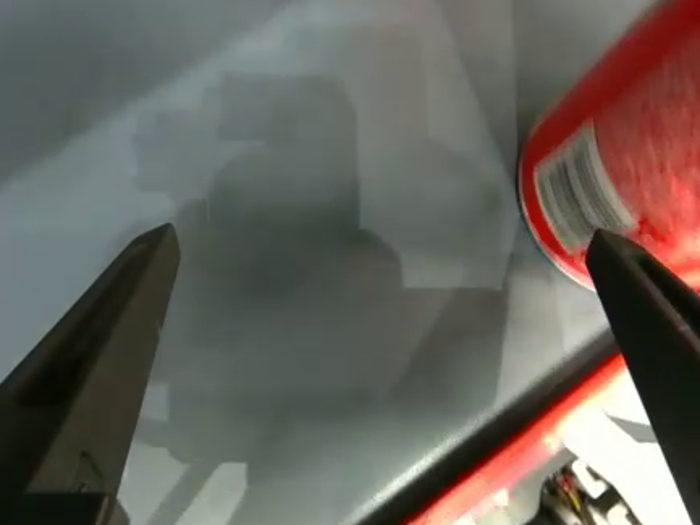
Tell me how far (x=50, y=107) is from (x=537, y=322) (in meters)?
0.165

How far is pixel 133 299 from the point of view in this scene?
10.0cm

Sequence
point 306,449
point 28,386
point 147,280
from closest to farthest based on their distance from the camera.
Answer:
point 28,386 → point 147,280 → point 306,449

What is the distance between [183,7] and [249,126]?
0.156ft

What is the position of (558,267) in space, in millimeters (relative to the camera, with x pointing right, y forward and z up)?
(63, 160, -2)

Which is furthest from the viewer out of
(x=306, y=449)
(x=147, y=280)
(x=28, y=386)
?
(x=306, y=449)

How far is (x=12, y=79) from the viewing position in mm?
169

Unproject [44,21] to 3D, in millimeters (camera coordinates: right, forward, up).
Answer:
(-100, 172, 79)

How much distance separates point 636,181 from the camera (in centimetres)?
11.4

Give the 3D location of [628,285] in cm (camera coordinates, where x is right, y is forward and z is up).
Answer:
(5.7, 10.8, -0.5)

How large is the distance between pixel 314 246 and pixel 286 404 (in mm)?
48

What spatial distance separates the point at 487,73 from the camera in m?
0.174

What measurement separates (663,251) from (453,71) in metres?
0.088

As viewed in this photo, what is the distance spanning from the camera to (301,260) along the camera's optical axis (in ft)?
0.529

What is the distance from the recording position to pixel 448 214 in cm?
16.5

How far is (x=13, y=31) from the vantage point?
0.171m

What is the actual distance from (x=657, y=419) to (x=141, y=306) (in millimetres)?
101

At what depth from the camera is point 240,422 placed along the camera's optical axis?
0.498 ft

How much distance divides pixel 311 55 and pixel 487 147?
6.4 centimetres

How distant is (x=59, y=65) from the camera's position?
170 millimetres

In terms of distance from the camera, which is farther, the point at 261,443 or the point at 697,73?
the point at 261,443
